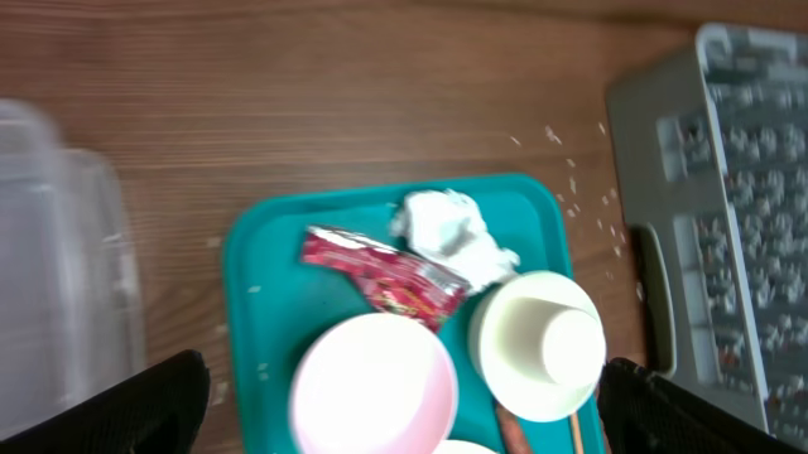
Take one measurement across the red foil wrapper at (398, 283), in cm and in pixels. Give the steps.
Actual size ≈ 13.2 cm
Opposite edges: (303, 245), (458, 307)
Size in the image = √((458 - 303)² + (307 - 245)²) = 167 px
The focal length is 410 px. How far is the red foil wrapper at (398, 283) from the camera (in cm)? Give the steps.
Distance = focal length × actual size / size in the image = 410 × 13.2 / 167 = 32.4 cm
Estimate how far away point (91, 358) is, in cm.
27.9
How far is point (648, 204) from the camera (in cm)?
41.6
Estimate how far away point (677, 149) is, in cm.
38.6
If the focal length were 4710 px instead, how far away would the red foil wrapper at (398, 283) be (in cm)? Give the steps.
Distance = focal length × actual size / size in the image = 4710 × 13.2 / 167 = 372.3 cm
